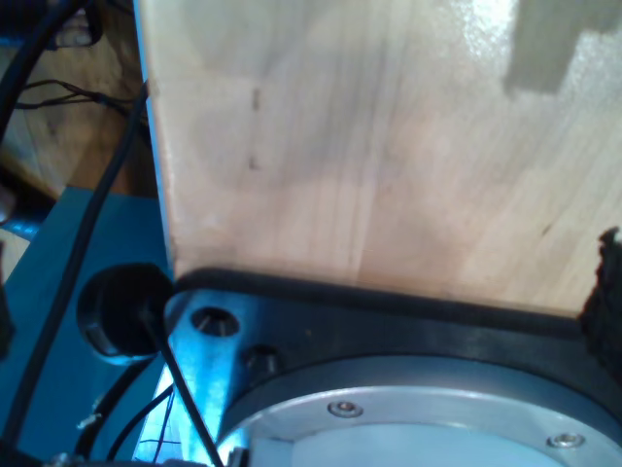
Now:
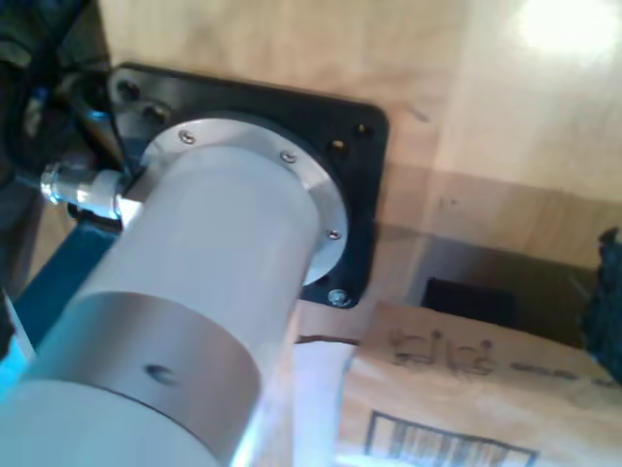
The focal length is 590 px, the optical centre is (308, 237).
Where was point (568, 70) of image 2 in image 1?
out of view
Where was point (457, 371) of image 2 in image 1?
out of view
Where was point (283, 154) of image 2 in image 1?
[557, 439]
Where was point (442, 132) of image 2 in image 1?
out of view
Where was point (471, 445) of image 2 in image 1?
out of view
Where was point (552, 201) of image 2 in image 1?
out of view
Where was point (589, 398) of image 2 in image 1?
out of view
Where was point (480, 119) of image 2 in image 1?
out of view
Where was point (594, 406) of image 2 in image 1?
out of view
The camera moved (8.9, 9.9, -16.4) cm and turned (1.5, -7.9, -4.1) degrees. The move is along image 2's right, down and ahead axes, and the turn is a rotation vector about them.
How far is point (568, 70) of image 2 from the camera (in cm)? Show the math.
In image 1: out of view, so can't triangulate
Depth ≈ 25.0 cm
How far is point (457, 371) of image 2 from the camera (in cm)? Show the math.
In image 1: out of view, so can't triangulate
Depth ≈ 25.2 cm
